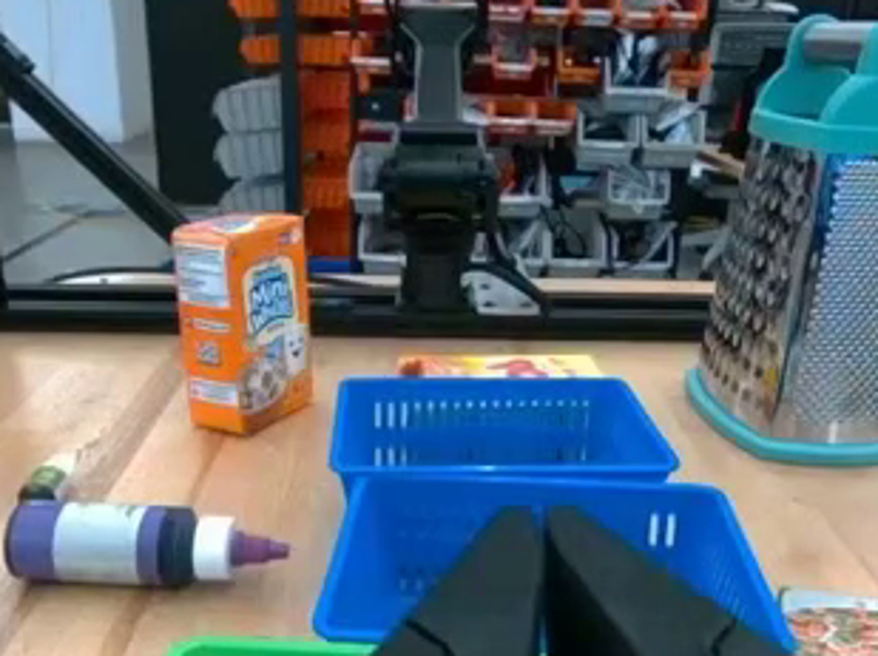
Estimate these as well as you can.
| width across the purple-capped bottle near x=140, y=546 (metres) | 0.033 |
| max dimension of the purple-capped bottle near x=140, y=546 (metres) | 0.119 |
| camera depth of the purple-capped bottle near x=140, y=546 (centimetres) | 38.9 |
